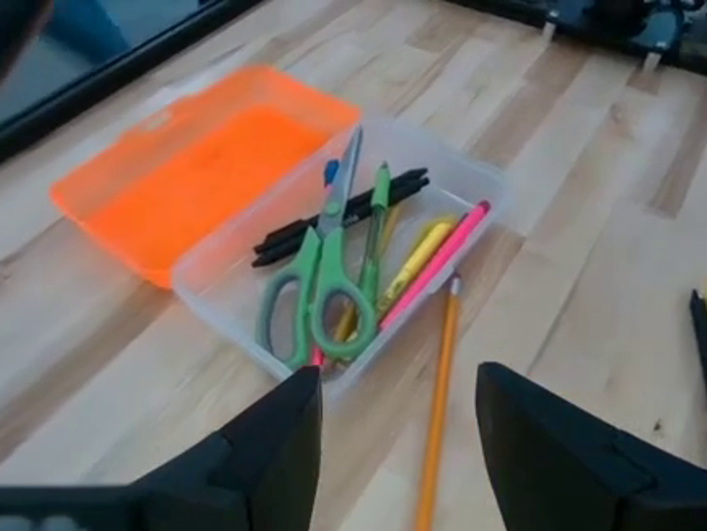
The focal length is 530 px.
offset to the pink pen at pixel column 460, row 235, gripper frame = right by 59 millimetres, then down by 27 millimetres, then forward by 260 millimetres
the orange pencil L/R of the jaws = right
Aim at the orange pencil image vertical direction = down
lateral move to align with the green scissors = left by 38 millimetres
